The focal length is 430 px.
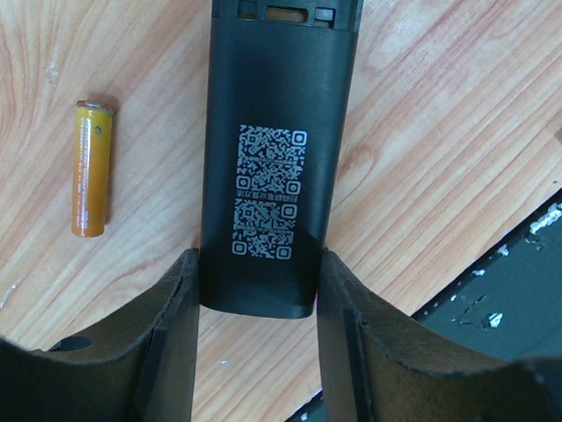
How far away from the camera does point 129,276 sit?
154 mm

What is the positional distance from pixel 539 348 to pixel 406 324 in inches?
4.24

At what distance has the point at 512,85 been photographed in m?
0.131

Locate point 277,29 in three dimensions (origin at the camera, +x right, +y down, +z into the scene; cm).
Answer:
(-0.1, -4.5, 10.7)

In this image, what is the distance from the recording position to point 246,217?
0.126 m

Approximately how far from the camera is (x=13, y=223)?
146mm

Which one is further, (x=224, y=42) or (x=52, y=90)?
(x=52, y=90)

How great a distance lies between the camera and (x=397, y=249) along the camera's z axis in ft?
0.496

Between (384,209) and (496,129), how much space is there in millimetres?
42

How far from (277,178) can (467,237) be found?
2.86 inches

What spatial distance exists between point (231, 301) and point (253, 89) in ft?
0.212

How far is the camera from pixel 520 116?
5.30 inches

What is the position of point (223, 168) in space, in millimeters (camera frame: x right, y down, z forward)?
(-16, -12, 121)

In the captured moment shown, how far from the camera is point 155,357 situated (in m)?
0.071

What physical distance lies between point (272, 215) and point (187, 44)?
56 millimetres

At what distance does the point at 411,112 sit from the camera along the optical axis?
5.27 inches

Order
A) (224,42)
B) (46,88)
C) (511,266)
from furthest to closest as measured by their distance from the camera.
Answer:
(511,266)
(46,88)
(224,42)

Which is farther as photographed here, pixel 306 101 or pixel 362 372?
pixel 306 101

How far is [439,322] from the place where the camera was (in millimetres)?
161

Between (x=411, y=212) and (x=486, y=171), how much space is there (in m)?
0.027

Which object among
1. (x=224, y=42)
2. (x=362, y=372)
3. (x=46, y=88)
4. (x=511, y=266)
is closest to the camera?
(x=362, y=372)

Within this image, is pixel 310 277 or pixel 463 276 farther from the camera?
pixel 463 276

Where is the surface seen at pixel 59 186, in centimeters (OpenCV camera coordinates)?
(-7.4, -0.8, 14.1)
